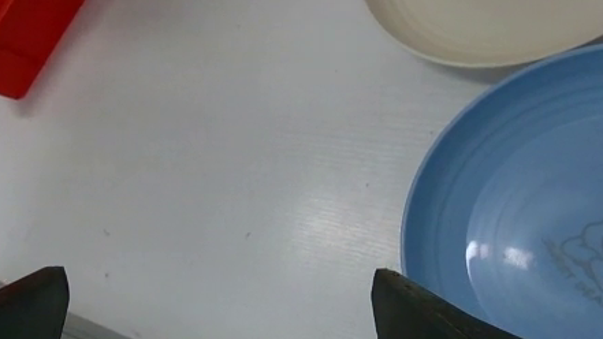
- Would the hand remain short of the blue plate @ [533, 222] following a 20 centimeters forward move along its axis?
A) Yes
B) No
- B
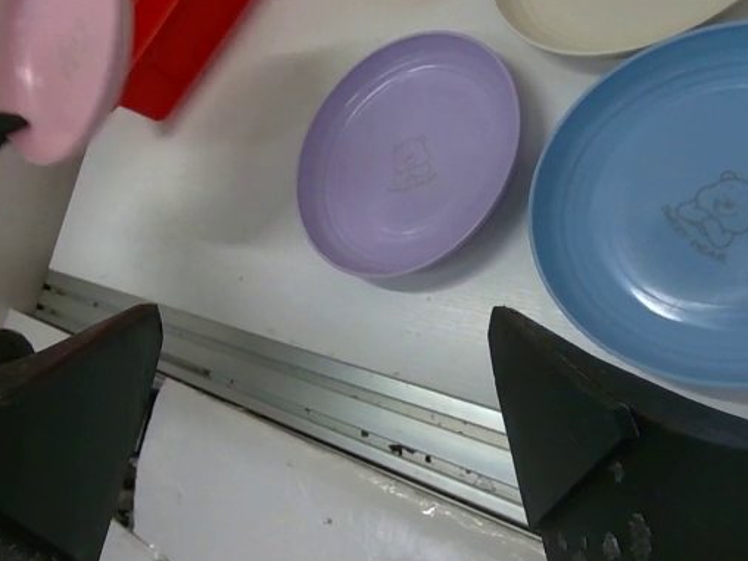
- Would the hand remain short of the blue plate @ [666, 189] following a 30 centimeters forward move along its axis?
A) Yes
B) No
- B
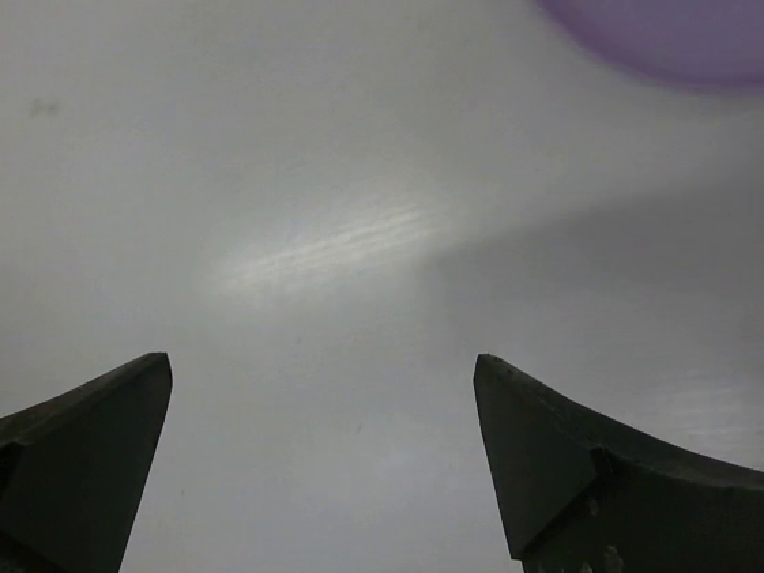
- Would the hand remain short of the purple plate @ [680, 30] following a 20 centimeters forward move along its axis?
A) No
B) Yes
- A
